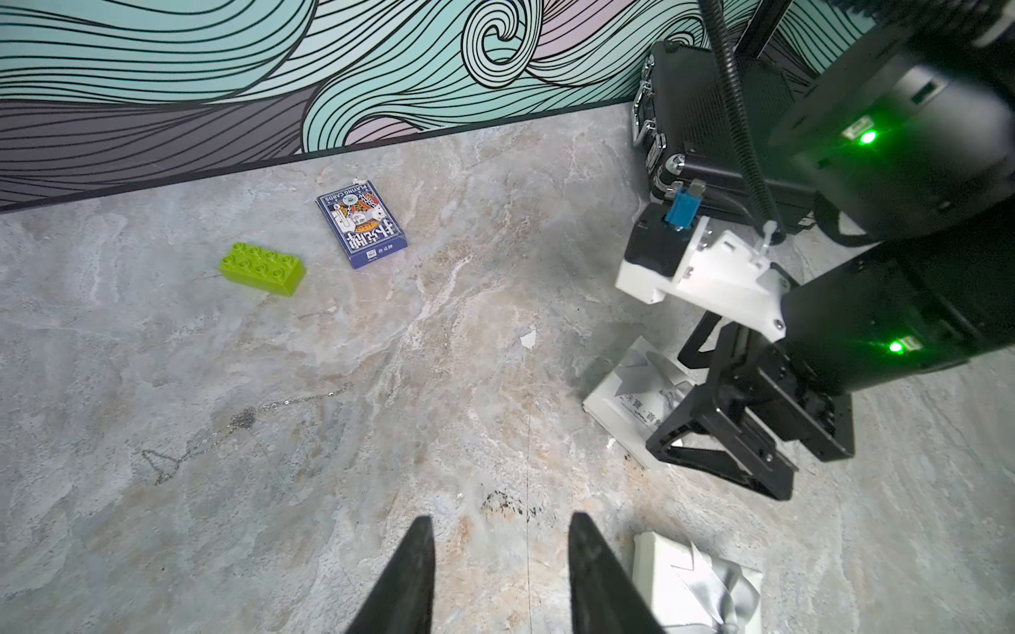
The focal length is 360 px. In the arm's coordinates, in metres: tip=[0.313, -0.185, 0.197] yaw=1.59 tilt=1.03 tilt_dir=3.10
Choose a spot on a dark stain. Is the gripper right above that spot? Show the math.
Dark stain: at (506, 503)
Where the gripper would land: (474, 547)
Error right in the picture ≈ 0.023 m
Error up in the picture ≈ 0.028 m
Picture right, in the arm's axes = (cos(yaw), sin(yaw)) = (cos(1.59), sin(1.59)) = (-0.019, 1.000)
Picture up, in the arm's axes = (-sin(yaw), cos(yaw)) = (-1.000, -0.019)
Move = error right × picture right + error up × picture up = 0.023 × (-0.019, 1.000) + 0.028 × (-1.000, -0.019) = (-0.028, 0.022) m
New position = tip + move = (0.313, -0.185) + (-0.028, 0.022) = (0.285, -0.163) m
Distance to move = √((-0.028)² + 0.022²) = 0.036 m
Lined up (within 0.02 m)? 0.036 ≥ 0.02, so no
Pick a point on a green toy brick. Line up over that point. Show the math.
Green toy brick: at (263, 268)
Where the gripper would land: (474, 547)
Error right in the picture ≈ -0.206 m
Error up in the picture ≈ 0.208 m
Picture right, in the arm's axes = (cos(yaw), sin(yaw)) = (cos(1.59), sin(1.59)) = (-0.019, 1.000)
Picture up, in the arm's axes = (-sin(yaw), cos(yaw)) = (-1.000, -0.019)
Move = error right × picture right + error up × picture up = -0.206 × (-0.019, 1.000) + 0.208 × (-1.000, -0.019) = (-0.204, -0.210) m
New position = tip + move = (0.313, -0.185) + (-0.204, -0.210) = (0.109, -0.395) m
Distance to move = √((-0.204)² + (-0.210)²) = 0.293 m
Lined up before the move (within 0.02 m)? 0.293 ≥ 0.02, so no
